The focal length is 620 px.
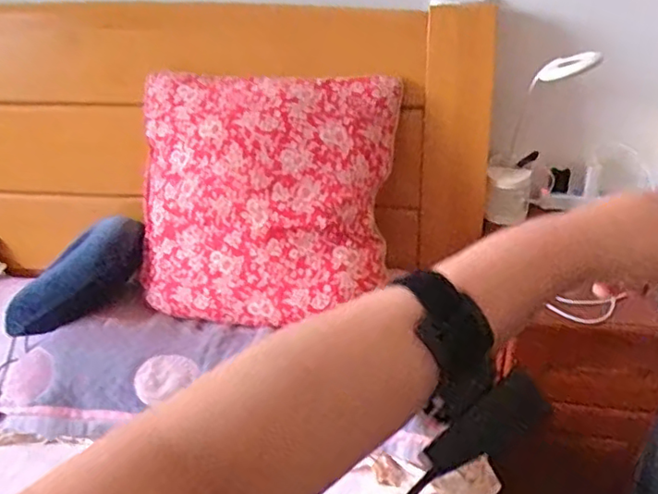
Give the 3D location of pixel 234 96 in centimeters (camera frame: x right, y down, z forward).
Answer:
(-16.2, -25.6, 105.0)

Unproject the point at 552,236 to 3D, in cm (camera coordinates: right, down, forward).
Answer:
(12.3, -0.6, 33.9)

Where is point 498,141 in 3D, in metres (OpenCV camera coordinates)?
(0.318, -0.199, 1.154)

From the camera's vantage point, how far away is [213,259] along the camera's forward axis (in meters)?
1.036

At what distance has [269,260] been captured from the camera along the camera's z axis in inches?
39.49

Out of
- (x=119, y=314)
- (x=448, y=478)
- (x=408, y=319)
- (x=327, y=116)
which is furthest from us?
(x=119, y=314)

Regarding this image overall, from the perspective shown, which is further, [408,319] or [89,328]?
[89,328]

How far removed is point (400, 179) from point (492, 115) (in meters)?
0.198

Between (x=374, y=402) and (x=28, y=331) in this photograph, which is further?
(x=28, y=331)

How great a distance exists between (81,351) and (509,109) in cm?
86.5

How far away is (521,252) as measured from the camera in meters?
0.334

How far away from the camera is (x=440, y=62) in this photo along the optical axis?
106.8 cm

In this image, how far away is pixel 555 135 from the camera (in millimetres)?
1179

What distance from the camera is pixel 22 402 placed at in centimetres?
99.6

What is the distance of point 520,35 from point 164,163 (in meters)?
0.661

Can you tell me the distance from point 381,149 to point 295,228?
20.1cm

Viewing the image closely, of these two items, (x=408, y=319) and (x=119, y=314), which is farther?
(x=119, y=314)

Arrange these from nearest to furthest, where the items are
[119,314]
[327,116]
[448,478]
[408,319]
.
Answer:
[408,319], [448,478], [327,116], [119,314]

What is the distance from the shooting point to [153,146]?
42.75 inches

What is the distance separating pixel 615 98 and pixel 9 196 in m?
1.572

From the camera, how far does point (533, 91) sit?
1122mm

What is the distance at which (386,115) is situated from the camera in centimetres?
103.8

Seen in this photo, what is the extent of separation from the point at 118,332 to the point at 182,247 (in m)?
0.180
